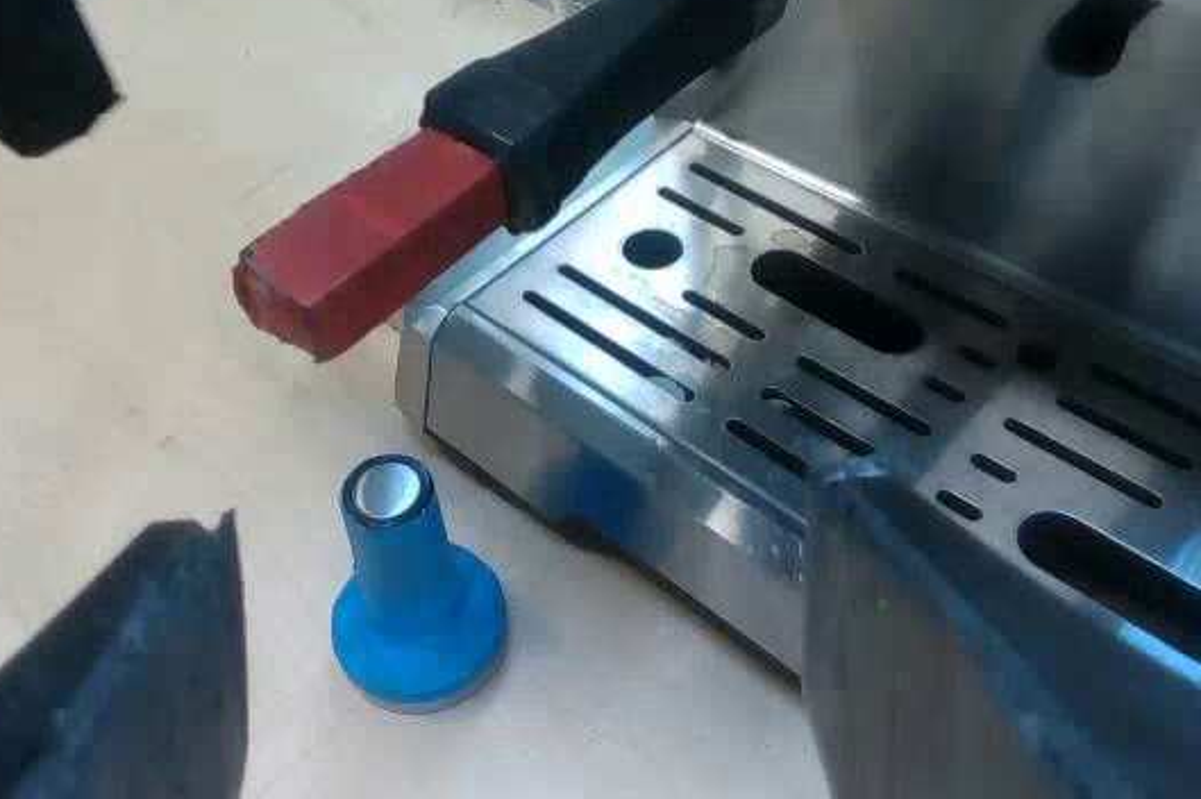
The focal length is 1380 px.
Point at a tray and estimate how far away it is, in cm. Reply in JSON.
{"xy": [838, 323], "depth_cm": 40.6}
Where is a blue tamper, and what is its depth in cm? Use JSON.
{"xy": [414, 595], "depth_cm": 36.5}
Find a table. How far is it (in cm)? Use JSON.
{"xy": [44, 391], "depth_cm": 49.1}
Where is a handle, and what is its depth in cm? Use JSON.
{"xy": [620, 64], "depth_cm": 30.1}
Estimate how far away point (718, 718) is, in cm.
37.1
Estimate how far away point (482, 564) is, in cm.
40.1
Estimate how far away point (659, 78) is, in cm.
31.0
